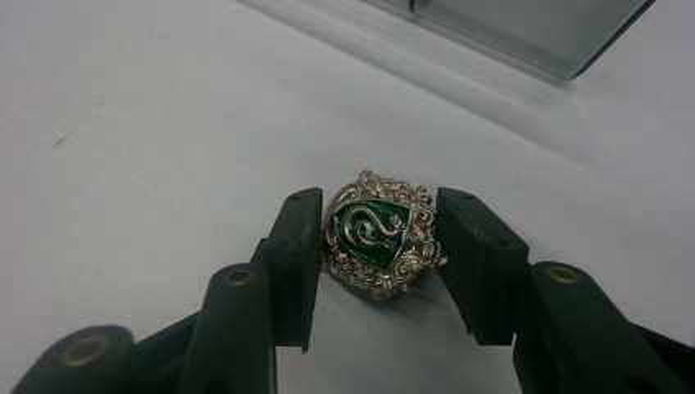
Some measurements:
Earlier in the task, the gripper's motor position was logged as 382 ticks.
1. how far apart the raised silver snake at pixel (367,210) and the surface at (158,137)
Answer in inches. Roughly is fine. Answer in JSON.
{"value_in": 3}
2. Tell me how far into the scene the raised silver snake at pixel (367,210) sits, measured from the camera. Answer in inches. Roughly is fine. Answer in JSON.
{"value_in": 4}
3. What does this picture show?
A black two-fingered gripper is positioned around a small ornate silver trinket with a green face and a snake design, on a white surface near a clear container.
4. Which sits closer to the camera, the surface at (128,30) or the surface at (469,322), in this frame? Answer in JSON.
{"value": "surface at (469,322)"}
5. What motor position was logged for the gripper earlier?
The gripper's motor position was logged as 382 ticks.
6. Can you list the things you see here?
Ornate green and silver trinket, black gripper fingers, clear container, white surface
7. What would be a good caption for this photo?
Gripper closing on a snake-crested trinket
